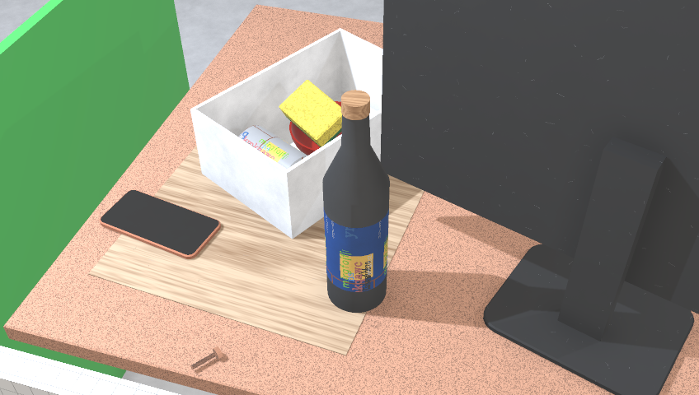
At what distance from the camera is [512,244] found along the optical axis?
107.2cm

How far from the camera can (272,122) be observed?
4.070 feet

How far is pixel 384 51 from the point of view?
91.7 centimetres

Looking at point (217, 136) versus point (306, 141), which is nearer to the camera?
point (217, 136)

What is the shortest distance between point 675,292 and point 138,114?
1098 mm

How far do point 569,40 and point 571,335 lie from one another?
0.37 meters

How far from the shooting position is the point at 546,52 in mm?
787

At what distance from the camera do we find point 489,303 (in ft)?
3.23

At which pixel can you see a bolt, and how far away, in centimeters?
(210, 356), 93.0 centimeters

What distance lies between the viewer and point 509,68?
0.82 metres

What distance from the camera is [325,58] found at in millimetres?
1261

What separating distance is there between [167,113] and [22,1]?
1.64 meters

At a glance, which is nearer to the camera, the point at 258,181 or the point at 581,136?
the point at 581,136

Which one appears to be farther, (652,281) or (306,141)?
(306,141)

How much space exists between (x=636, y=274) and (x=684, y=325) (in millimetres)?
132

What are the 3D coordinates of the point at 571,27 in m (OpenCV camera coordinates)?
(0.213, -0.163, 0.755)

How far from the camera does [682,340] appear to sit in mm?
940

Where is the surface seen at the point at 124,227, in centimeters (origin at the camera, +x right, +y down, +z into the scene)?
(-31.1, 4.2, 109.1)

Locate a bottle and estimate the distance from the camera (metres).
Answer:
(356, 213), 0.869 metres
